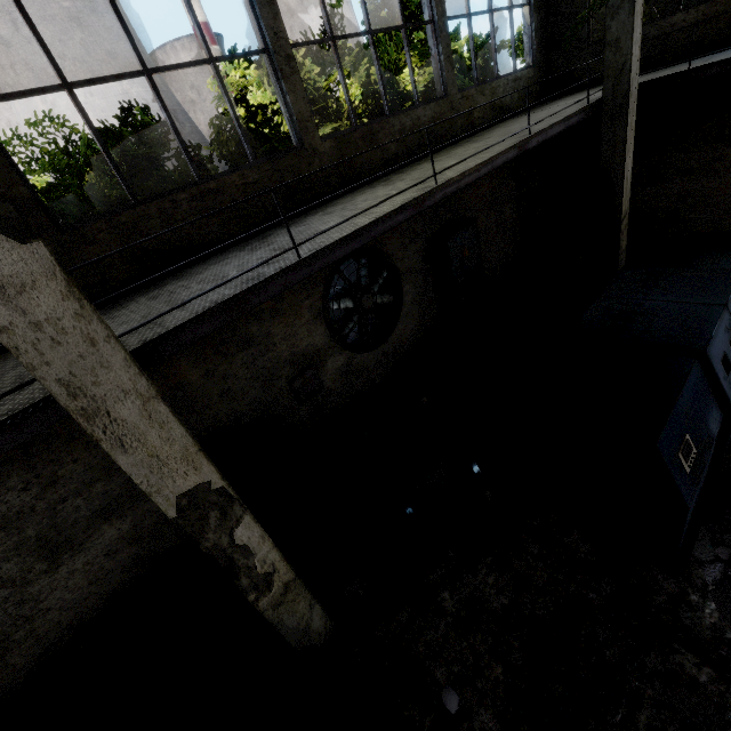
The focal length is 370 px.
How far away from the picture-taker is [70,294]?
2.13 meters

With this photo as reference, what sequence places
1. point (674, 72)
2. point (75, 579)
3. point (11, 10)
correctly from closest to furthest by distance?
point (75, 579)
point (674, 72)
point (11, 10)

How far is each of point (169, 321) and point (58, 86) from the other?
131 inches

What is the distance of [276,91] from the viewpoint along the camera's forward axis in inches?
228

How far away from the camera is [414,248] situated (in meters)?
8.27

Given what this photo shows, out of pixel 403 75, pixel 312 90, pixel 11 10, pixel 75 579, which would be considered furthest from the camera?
pixel 11 10

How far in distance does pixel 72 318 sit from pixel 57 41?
76530 mm

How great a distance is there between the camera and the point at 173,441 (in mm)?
2697

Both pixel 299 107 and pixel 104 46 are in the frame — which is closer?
pixel 299 107

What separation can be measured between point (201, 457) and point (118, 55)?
77789mm

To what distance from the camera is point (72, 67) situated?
168 ft

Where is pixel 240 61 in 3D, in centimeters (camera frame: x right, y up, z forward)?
(-396, 964, 1158)

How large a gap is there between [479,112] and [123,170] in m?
15.8

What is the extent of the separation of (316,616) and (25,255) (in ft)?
14.1

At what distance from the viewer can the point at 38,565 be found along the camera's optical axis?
4.82 m

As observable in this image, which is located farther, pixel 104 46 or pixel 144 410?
pixel 104 46

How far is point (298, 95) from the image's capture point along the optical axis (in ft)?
19.0

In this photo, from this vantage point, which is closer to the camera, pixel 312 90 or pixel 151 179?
pixel 312 90

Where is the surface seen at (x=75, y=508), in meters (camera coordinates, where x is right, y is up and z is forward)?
(-3.94, -1.95, 4.97)

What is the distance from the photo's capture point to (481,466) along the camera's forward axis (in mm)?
5871

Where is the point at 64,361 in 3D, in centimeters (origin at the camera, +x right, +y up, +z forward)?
(-179, 2, 218)

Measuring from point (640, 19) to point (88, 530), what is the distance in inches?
488

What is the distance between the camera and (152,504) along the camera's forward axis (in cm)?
563
